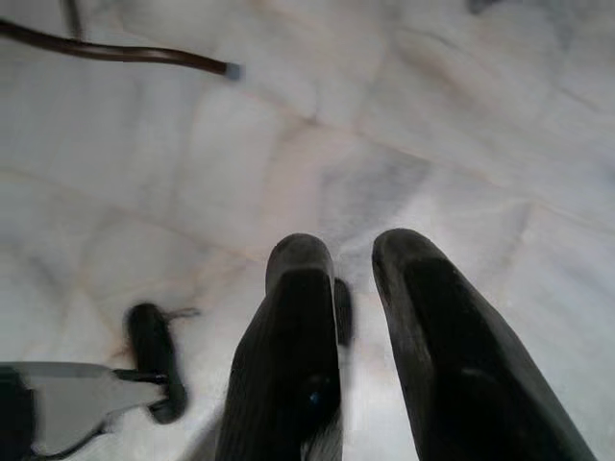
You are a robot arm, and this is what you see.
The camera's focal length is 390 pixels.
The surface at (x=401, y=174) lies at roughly 65.2 cm from the camera.
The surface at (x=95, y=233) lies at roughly 66.6 cm from the camera.
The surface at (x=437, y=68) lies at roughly 66.8 cm from the camera.
